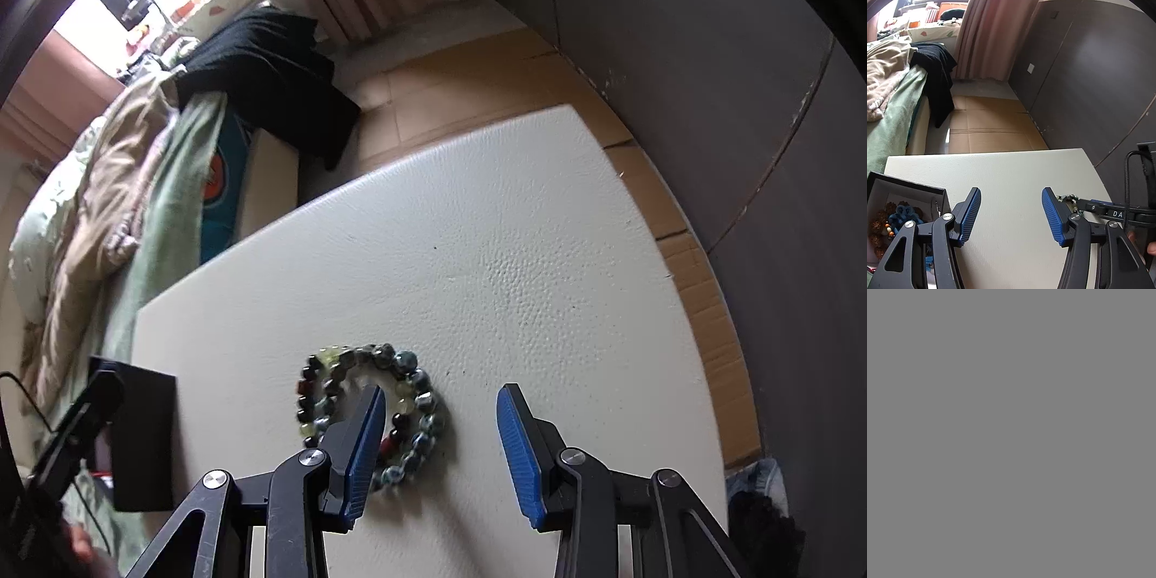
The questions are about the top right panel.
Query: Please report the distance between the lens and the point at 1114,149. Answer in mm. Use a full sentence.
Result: From the viewpoint of this photo, the point at 1114,149 is 512 mm away.
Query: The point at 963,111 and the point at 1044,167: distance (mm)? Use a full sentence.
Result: The vector from the point at 963,111 to the point at 1044,167 has a length of 915 mm.
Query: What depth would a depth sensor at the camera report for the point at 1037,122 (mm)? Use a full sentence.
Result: Judging by eye, the point at 1037,122 is 1099 mm from the camera.
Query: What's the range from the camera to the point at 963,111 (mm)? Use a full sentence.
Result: The estimated depth of the point at 963,111 from the camera is 997 mm.
